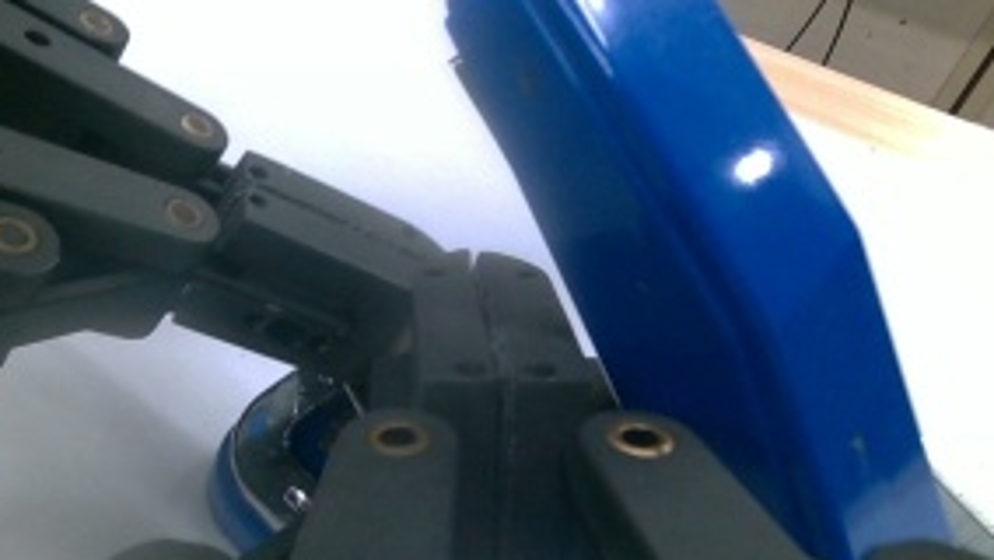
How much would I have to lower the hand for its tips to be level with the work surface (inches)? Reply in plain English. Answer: The drop is 1.9 inches.
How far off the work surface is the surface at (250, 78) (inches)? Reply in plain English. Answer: It's 0.0 inches up.
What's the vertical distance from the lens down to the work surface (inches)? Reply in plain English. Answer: It's 5.1 inches up.
